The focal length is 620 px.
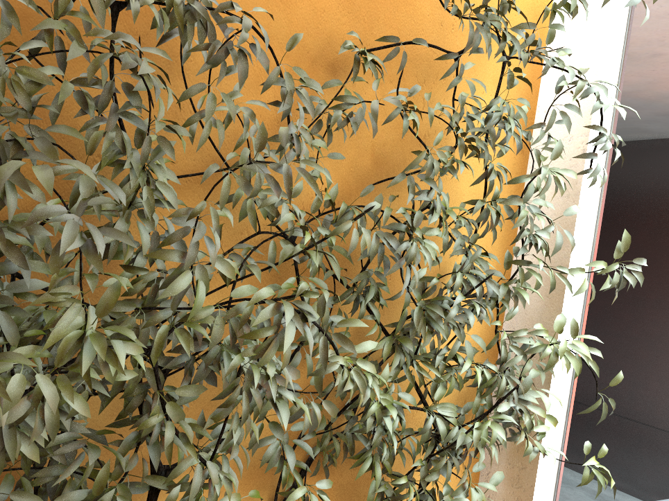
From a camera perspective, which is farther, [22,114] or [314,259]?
[314,259]

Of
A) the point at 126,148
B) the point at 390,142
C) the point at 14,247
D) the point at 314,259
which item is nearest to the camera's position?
the point at 14,247

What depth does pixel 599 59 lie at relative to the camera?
2.19 meters

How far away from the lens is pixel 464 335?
1.92 metres

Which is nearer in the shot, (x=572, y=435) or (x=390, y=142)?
(x=390, y=142)

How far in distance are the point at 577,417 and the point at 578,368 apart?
13.5 ft

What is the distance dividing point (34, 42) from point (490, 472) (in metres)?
2.06

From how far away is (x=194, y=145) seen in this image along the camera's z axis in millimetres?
1649

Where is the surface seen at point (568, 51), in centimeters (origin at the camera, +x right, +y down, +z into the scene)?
(78, -66, 205)

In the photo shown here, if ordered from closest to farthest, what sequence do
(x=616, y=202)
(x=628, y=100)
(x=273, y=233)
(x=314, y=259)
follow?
(x=314, y=259) < (x=273, y=233) < (x=628, y=100) < (x=616, y=202)

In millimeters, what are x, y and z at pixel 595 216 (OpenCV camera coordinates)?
(949, -123, 2238)

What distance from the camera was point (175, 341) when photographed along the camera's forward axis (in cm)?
126

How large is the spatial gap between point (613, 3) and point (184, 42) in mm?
1603

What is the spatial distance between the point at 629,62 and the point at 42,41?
3451mm

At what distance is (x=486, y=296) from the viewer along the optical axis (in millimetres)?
1939

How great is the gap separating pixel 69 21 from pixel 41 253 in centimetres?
57

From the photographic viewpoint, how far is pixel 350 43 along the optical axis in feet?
5.69

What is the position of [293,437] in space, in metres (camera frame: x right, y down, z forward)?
(-0.13, 0.58, 1.90)

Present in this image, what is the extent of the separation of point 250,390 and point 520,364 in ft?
4.44

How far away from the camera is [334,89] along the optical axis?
1.88 meters

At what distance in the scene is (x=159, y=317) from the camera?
1264 millimetres

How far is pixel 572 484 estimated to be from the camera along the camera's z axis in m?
5.15

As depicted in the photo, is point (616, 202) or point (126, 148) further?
point (616, 202)
